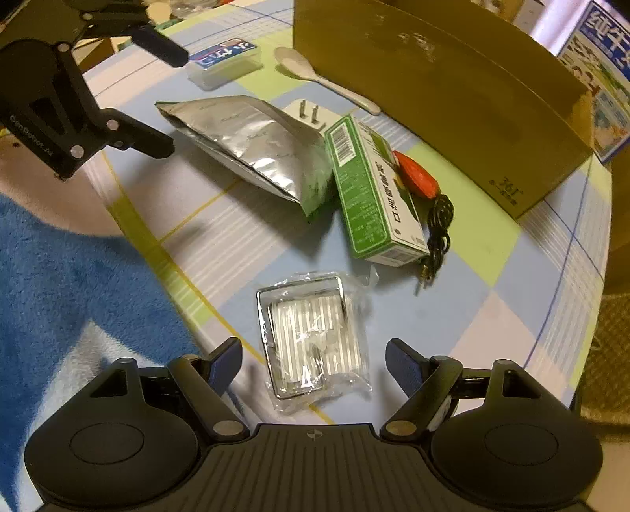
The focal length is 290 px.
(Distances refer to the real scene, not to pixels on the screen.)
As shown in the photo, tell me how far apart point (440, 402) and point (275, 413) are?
5.63 inches

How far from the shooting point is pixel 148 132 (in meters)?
0.132

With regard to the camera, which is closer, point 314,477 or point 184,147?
point 314,477

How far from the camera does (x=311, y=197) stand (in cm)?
19.0

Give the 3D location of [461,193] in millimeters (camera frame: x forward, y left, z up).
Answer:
(263, -147, 80)

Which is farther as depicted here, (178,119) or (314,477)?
(178,119)

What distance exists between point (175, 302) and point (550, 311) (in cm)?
34.6

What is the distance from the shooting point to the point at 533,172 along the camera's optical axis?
20.4 centimetres

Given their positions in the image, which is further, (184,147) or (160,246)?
(184,147)

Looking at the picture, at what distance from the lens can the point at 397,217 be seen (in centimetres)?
18.7

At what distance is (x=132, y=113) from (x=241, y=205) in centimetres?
20.6

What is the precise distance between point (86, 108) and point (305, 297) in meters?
0.179

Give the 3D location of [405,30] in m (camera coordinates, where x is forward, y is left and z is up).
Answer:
(0.186, -0.080, 0.214)

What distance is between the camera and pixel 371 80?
26.2 centimetres

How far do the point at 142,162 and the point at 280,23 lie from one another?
346 mm

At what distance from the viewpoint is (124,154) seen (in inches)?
9.38

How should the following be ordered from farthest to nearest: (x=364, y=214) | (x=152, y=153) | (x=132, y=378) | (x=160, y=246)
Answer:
(x=160, y=246), (x=364, y=214), (x=152, y=153), (x=132, y=378)

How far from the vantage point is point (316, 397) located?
0.618 feet

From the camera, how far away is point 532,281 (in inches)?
9.43

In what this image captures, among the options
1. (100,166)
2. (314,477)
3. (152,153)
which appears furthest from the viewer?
(100,166)

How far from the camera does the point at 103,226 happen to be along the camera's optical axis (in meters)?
0.171

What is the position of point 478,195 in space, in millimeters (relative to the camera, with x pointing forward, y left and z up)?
(265, -170, 80)

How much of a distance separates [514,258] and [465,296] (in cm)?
8.2
